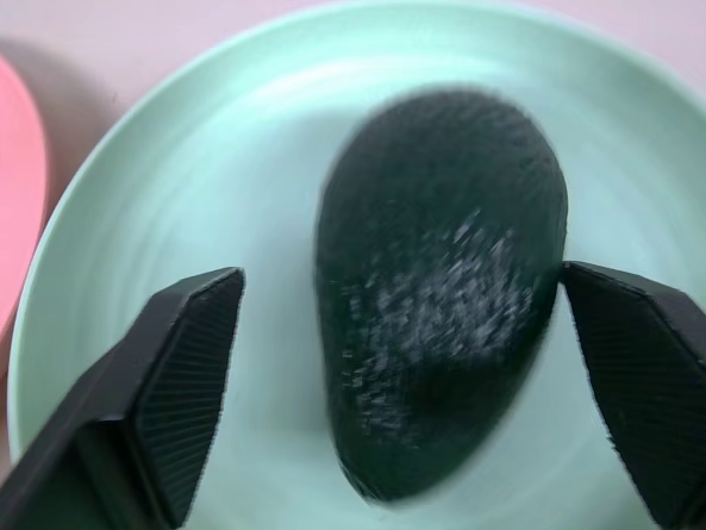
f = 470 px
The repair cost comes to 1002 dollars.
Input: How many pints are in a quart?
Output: 2 pints
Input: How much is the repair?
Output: 1002 dollars
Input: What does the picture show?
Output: A dark green avocado sits on a light green plate between two black gripper fingers, with part of a pink round object at the left.
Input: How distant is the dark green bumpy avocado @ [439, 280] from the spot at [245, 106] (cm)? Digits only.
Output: 10.4
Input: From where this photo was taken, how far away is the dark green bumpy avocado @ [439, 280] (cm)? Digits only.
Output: 8.4
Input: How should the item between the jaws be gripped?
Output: Gently, around its sides
